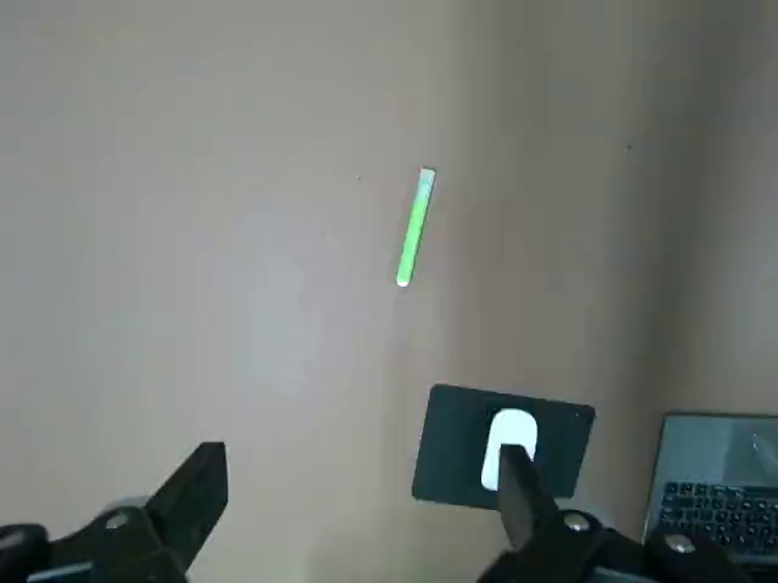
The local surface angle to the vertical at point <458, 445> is 89°.
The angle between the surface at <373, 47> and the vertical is 90°.
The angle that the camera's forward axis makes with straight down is 11°.
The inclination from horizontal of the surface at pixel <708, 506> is 0°.
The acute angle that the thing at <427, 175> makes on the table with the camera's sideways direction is 78°.
